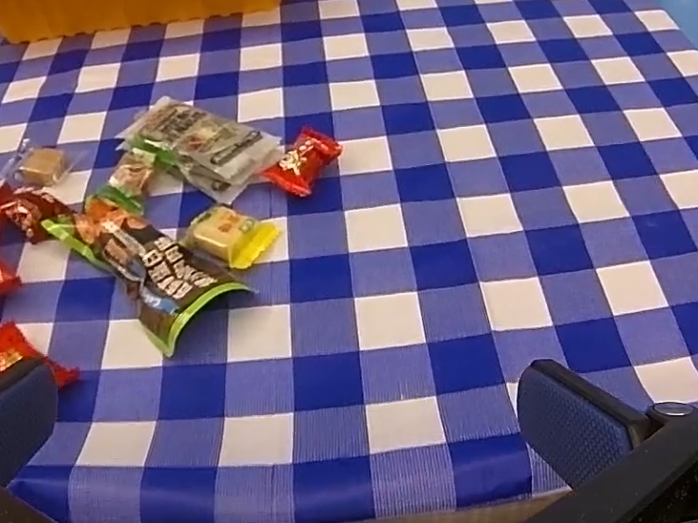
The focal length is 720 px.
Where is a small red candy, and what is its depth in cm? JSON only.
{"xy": [312, 151], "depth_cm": 36.3}
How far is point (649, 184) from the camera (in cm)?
33.6
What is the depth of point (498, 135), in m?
0.378
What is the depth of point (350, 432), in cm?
26.0
